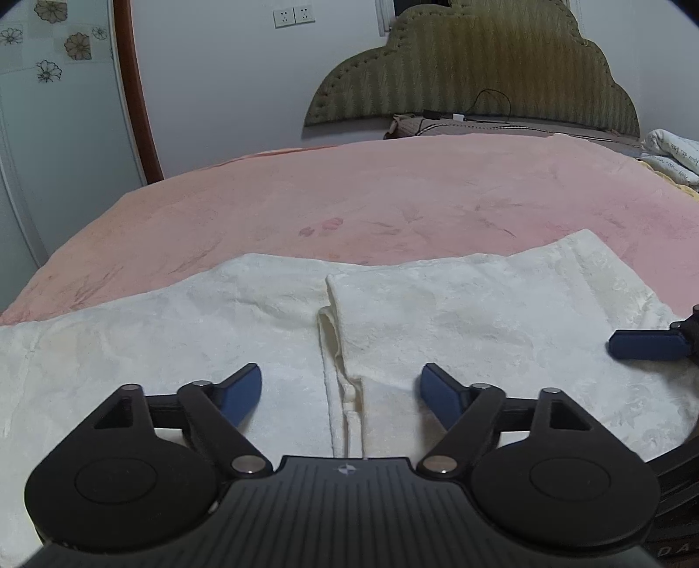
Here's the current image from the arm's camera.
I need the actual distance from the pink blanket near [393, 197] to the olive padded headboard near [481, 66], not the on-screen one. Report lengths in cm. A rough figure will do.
About 125 centimeters.

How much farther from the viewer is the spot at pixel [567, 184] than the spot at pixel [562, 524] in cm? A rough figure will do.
About 35 centimeters.

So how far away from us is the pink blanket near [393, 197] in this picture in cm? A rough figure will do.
About 38 centimeters.

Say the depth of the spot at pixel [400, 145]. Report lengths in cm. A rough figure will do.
About 59 centimeters.

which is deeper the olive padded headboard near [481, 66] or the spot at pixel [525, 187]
The olive padded headboard near [481, 66].

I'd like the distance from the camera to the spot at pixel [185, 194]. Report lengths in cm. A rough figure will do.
About 46 centimeters.

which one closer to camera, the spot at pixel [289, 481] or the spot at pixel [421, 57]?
The spot at pixel [289, 481].

